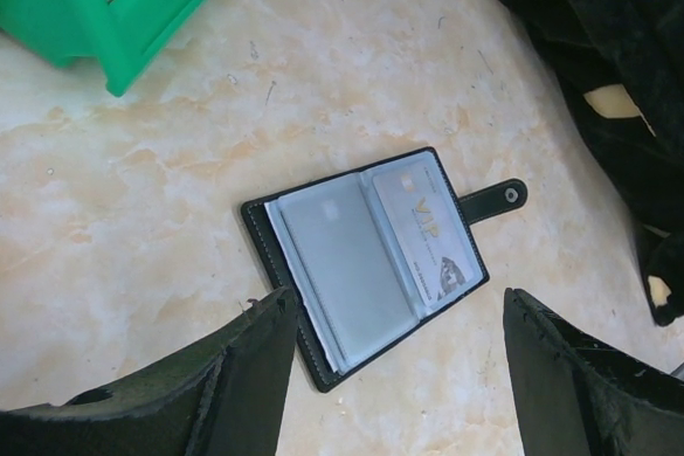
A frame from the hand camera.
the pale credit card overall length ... 3.5 in
